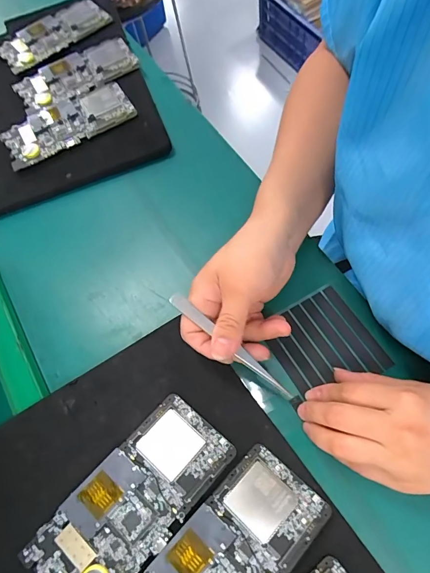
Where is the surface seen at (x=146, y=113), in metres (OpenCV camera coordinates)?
(-0.081, -0.200, 0.458)

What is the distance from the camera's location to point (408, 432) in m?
0.219

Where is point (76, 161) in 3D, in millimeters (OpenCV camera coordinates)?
(-159, -138, 436)

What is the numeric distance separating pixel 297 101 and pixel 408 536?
0.388 m

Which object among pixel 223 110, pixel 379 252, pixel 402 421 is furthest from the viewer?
pixel 223 110

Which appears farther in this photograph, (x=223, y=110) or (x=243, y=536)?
(x=223, y=110)

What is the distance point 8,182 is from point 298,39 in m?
1.368

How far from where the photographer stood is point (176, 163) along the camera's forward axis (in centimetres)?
44.3

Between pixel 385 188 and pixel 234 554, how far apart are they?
275 millimetres

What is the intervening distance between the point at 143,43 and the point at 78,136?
4.404 feet

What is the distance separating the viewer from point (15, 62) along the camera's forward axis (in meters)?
0.518

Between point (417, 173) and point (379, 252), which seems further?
point (379, 252)

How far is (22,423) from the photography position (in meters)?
0.283

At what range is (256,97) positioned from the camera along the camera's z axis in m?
1.889

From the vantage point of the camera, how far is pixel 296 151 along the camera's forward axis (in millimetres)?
350

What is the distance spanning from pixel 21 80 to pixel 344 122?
0.428 meters

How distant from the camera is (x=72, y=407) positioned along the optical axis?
0.943 feet

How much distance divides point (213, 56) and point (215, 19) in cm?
11.9

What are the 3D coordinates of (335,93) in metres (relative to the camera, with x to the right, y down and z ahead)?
(0.110, -0.170, 0.351)

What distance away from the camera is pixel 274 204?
0.308 meters

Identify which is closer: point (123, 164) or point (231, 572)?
point (231, 572)

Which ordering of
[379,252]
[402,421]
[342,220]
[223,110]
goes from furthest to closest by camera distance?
[223,110], [342,220], [379,252], [402,421]

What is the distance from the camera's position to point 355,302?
33.5cm
